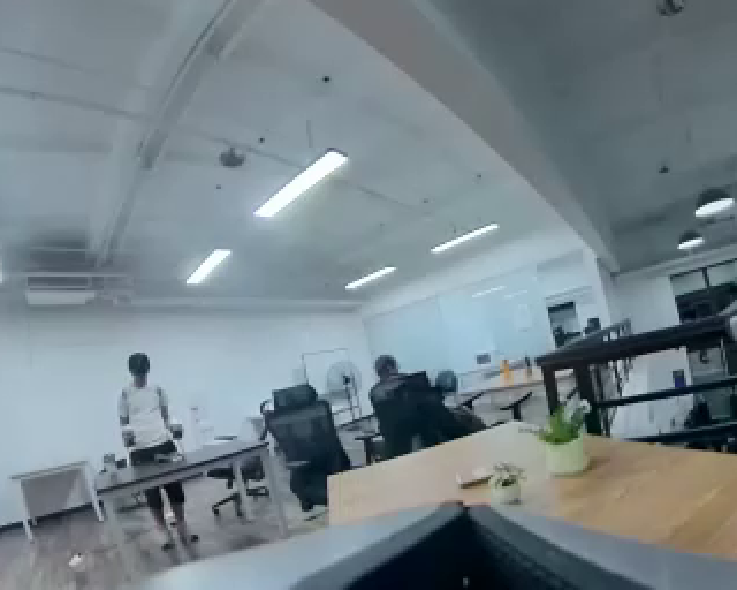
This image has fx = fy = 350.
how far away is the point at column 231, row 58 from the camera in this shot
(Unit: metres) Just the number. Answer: 2.57
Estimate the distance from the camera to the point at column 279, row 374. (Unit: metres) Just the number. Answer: 6.13
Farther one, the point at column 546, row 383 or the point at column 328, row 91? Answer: point at column 328, row 91
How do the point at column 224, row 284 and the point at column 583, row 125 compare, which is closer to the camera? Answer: point at column 583, row 125
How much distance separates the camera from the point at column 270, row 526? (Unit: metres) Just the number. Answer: 2.63
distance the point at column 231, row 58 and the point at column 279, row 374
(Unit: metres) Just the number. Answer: 4.81
